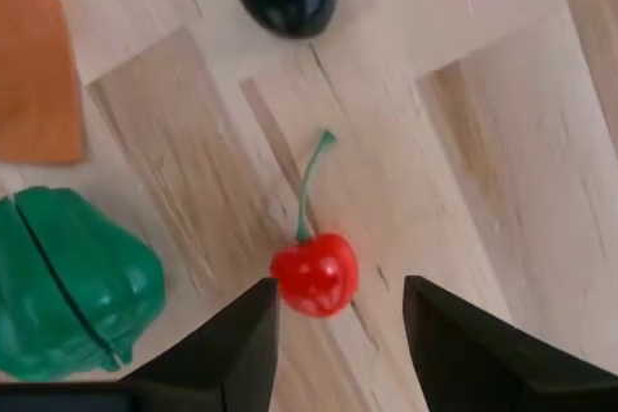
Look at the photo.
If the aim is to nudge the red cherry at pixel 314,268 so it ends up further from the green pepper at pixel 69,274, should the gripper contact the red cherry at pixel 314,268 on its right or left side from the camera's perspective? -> left
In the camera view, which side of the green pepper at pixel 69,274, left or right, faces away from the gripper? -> left
